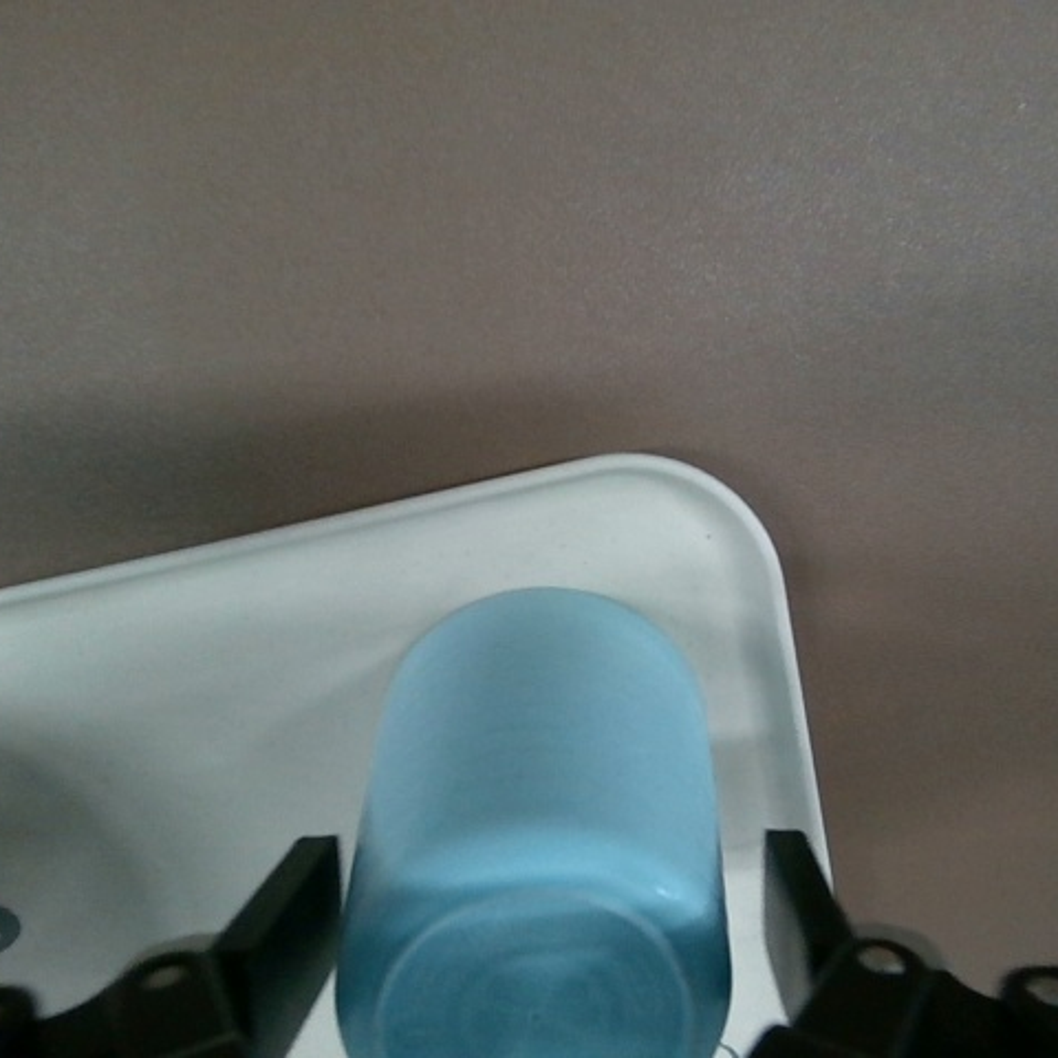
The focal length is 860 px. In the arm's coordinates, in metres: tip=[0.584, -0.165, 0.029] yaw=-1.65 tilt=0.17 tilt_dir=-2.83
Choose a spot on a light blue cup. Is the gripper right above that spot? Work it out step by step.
Light blue cup: pixel (536, 898)
Where the gripper would land: (554, 764)
Offset right in the picture ≈ -0.001 m
Offset up in the picture ≈ 0.028 m, ignoring height (the point only appears below the landing spot because of the viewpoint)
Picture right, in the arm's axes = (cos(yaw), sin(yaw)) = (cos(-1.65), sin(-1.65)) = (-0.079, -0.997)
Picture up, in the arm's axes = (-sin(yaw), cos(yaw)) = (0.997, -0.079)
Move = offset right × picture right + offset up × picture up = -0.001 × (-0.079, -0.997) + 0.028 × (0.997, -0.079) = (0.028, -0.001) m
Goal = tip + move = (0.584, -0.165) + (0.028, -0.001) = (0.612, -0.166) m
Length of the move = √(0.028² + (-0.001)²) = 0.028 m
Lined up (within 0.02 m)? 0.028 ≥ 0.02, so no
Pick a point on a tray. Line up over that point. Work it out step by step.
Tray: pixel (124, 737)
Where the gripper would land: (554, 764)
Offset right in the picture ≈ -0.096 m
Offset up in the picture ≈ 0.012 m
Picture right, in the arm's axes = (cos(yaw), sin(yaw)) = (cos(-1.65), sin(-1.65)) = (-0.079, -0.997)
Picture up, in the arm's axes = (-sin(yaw), cos(yaw)) = (0.997, -0.079)
Move = offset right × picture right + offset up × picture up = -0.096 × (-0.079, -0.997) + 0.012 × (0.997, -0.079) = (0.020, 0.095) m
Goal = tip + move = (0.584, -0.165) + (0.020, 0.095) = (0.604, -0.070) m
Length of the move = √(0.020² + 0.095²) = 0.097 m
Lined up to begin with (within 0.02 m)? 0.097 ≥ 0.02, so no
